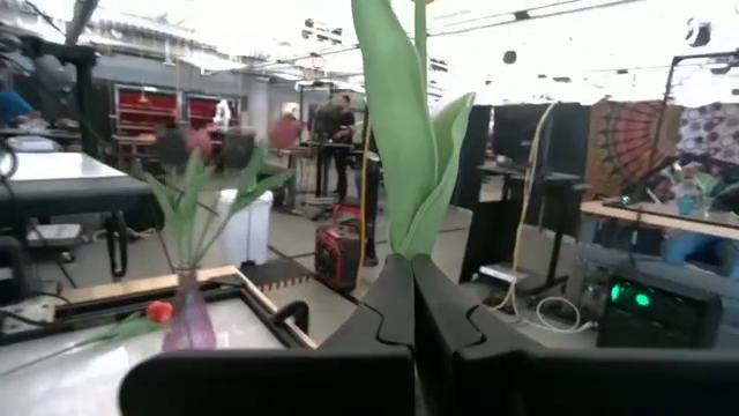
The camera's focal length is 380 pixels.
the spot at pixel <534, 47> observed depth = 4.00 metres
the spot at pixel <174, 66> to the spot at pixel <52, 394> depth separation = 4.06 metres
depth of the spot at pixel <57, 208> = 0.87 metres
estimated depth of the spot at pixel <530, 90> = 4.17 metres
